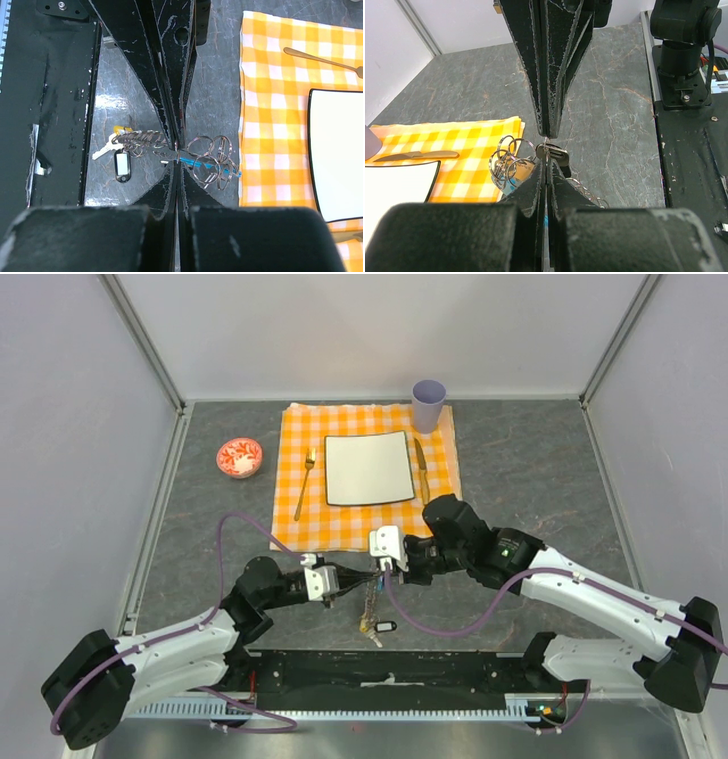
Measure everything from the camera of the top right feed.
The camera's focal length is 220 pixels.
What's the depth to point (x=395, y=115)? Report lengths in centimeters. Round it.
It's 58 centimeters away.
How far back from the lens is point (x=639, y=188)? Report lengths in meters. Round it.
0.29 meters or so.
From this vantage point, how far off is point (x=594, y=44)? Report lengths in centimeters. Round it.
57 centimeters or so.
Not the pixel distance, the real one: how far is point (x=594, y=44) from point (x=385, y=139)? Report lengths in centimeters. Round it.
It comes to 56 centimeters.
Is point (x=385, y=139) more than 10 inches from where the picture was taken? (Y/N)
Y.
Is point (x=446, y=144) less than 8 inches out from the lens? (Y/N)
N.
